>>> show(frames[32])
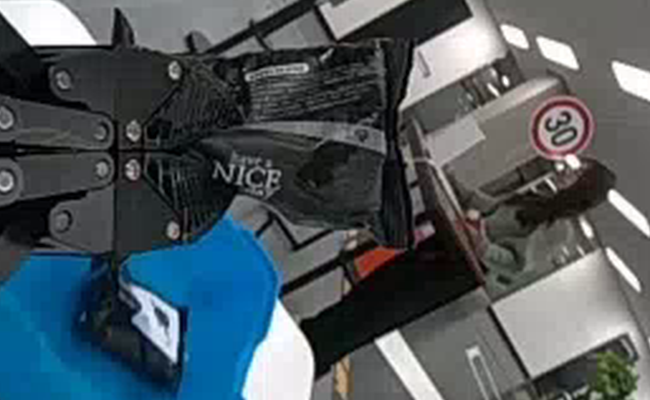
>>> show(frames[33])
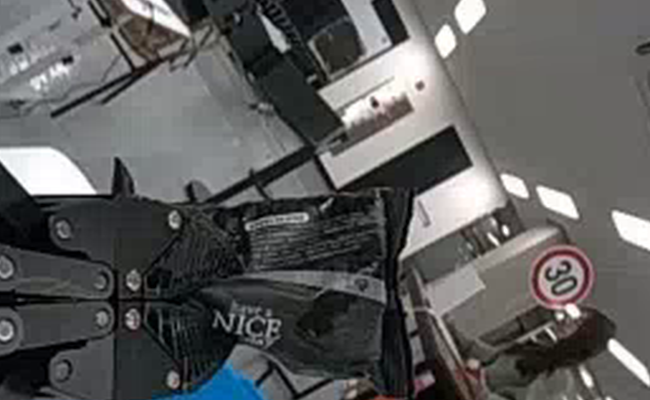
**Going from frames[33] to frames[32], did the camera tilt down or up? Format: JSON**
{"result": "down"}

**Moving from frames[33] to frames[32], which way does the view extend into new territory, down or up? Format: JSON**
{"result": "down"}

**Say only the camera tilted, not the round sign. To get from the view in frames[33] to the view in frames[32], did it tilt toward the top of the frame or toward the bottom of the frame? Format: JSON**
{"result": "toward the bottom of the frame"}

